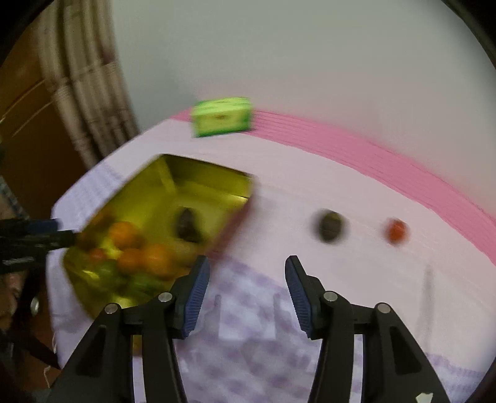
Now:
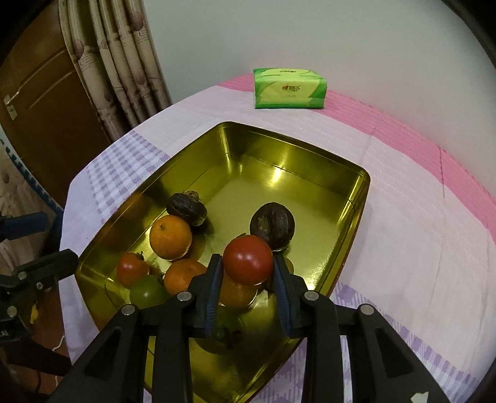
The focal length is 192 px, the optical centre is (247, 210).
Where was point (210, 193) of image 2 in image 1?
[154, 207]
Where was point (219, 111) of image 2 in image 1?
[168, 143]
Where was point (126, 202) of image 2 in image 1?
[97, 216]
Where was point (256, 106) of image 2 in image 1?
[196, 136]
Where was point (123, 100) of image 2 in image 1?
[95, 132]
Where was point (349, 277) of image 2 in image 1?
[247, 257]
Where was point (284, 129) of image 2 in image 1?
[214, 153]
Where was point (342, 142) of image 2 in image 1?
[260, 157]
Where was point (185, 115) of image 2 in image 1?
[143, 148]
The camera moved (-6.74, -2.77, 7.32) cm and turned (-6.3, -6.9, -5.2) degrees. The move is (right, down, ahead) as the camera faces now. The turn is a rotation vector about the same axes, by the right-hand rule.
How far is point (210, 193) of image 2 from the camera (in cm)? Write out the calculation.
In image 1: (154, 207)
Lens distortion: too large to triangulate
Depth ≈ 20.8 cm
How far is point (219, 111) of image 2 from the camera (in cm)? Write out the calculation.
In image 1: (168, 143)
Lens distortion: too large to triangulate
Depth ≈ 32.9 cm
